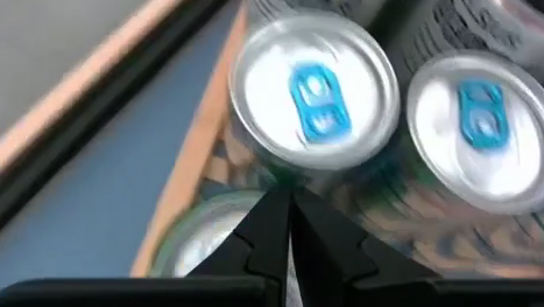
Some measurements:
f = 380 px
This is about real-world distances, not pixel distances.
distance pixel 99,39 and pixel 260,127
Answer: Around 126.1 centimeters
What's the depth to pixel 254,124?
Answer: Around 11.3 centimeters
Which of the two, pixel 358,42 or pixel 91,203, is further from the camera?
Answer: Pixel 91,203
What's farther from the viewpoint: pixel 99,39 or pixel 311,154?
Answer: Pixel 99,39
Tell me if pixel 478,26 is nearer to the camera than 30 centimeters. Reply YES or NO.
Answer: YES
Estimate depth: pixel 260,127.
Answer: Around 11.4 centimeters
